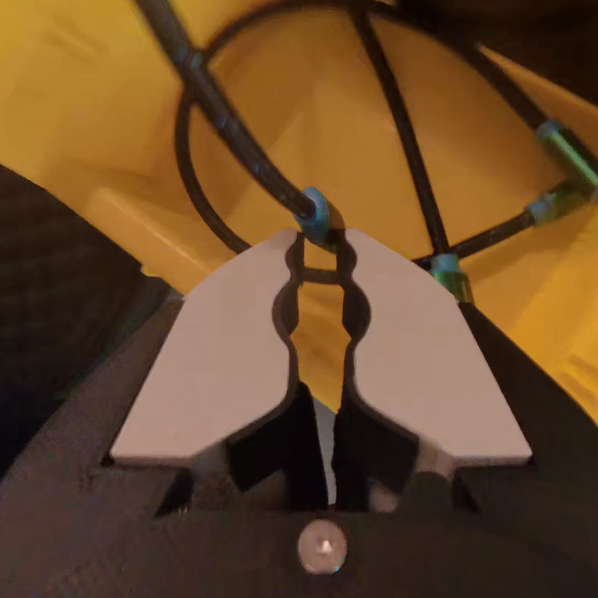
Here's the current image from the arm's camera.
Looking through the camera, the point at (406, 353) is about 82 millimetres away.
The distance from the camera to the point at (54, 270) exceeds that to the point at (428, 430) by 140 millimetres.
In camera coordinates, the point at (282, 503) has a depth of 189 millimetres.
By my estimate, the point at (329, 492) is 196 millimetres from the camera.
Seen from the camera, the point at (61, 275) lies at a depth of 208 millimetres.
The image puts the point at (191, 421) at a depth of 72 millimetres.
